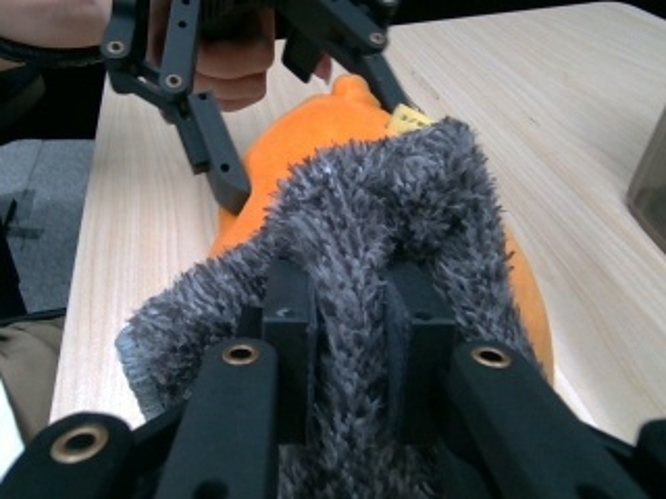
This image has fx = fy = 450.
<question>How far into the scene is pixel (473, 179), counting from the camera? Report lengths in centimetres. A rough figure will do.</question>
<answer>I'd estimate 9 cm.</answer>
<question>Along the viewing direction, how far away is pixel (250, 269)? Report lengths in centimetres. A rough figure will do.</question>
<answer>Close to 9 cm.</answer>
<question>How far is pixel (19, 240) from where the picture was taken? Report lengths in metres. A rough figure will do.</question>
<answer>I'd say 1.18 m.</answer>
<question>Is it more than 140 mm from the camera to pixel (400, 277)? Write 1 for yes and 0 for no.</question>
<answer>0</answer>
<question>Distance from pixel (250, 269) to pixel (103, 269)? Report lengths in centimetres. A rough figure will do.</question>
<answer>It comes to 20 cm.</answer>
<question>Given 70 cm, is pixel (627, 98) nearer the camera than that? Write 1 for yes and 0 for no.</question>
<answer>1</answer>
